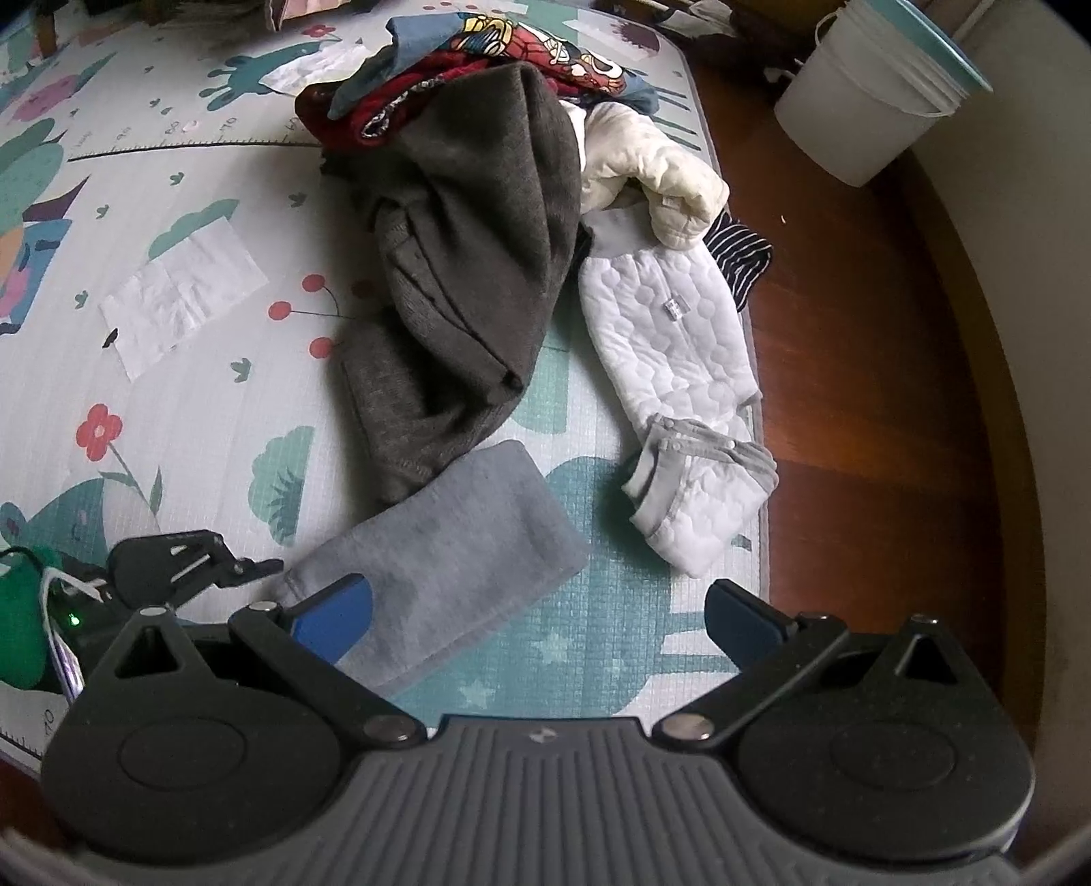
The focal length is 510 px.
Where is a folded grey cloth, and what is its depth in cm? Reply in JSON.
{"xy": [444, 572], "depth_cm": 37.2}
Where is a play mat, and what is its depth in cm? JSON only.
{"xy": [170, 381], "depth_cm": 39.0}
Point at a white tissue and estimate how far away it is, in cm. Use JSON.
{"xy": [181, 292], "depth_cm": 41.3}
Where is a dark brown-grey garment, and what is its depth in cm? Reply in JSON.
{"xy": [471, 272], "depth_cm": 41.0}
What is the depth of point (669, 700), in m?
0.43
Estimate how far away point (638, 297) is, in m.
0.47
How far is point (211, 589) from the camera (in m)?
0.35
